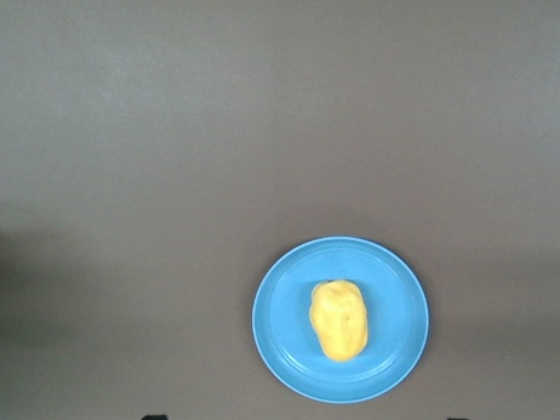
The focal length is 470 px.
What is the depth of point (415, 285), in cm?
52.3
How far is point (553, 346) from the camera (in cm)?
55.1
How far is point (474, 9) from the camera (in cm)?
47.3
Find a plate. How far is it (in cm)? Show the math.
Pixel: (394, 298)
Edges: (252, 320), (428, 320)
Size in pixels = 428 - 252 = 176 px
Physical size: about 20.0 cm
Distance = focal length * physical size / size in pixels = 470 * 20.0 / 176 = 53.4 cm
